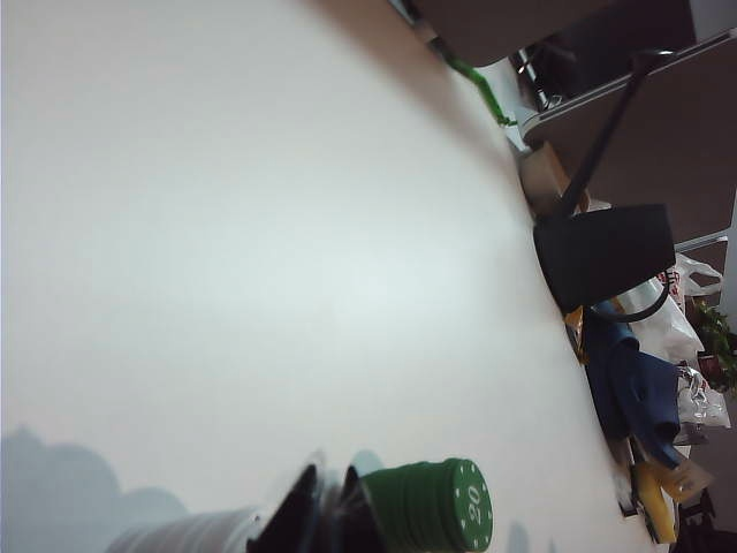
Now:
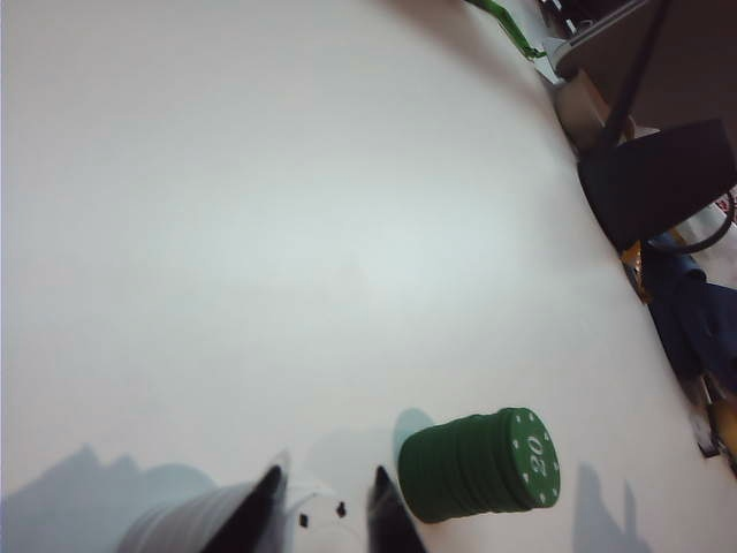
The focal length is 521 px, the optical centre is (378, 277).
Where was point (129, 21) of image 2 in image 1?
[155, 71]
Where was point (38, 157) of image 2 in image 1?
[65, 193]
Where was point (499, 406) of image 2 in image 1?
[446, 455]
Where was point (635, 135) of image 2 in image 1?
[588, 208]
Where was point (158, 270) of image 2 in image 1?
[157, 304]
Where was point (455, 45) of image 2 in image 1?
[436, 109]
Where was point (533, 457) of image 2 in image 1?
[471, 506]
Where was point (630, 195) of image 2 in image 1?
[578, 262]
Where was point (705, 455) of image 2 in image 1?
[624, 514]
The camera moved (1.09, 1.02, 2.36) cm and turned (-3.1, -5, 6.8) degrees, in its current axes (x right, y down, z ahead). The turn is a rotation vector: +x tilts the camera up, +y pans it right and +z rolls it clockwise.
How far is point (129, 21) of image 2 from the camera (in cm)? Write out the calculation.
Match in image 1: (155, 71)
Lens distortion: small
Corrected for the turn = (155, 71) rotated by (3.1, 5, -6.8) degrees = (179, 71)
Disparity in x = 179 - 129 = 50 px
Pixels from centre = 179 - 378 = -199 px
Depth = (focal length * move right - pixels from centre * move ahead) / disparity = (521 * 1.09 - (-199) * 2.36) / 50 = (567.89 - (-469.64)) / 50 = 1037.53 / 50 = 20.8 cm
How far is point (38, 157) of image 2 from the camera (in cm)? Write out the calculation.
Match in image 1: (65, 193)
Lens distortion: small
Corrected for the turn = (65, 193) rotated by (3.1, 5, -6.8) degrees = (113, 202)
Disparity in x = 113 - 38 = 75 px
Pixels from centre = 113 - 378 = -265 px
Depth = (focal length * move right - pixels from centre * move ahead) / disparity = (521 * 1.09 - (-265) * 2.36) / 75 = (567.89 - (-625.4)) / 75 = 1193.29 / 75 = 15.9 cm
